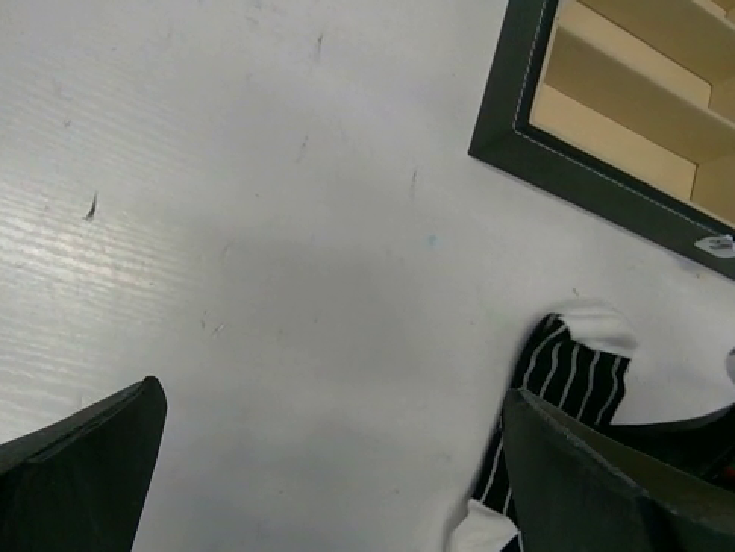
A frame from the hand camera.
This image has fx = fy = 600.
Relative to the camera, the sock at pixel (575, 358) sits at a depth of 36 cm.
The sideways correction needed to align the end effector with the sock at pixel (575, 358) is 14 cm right.
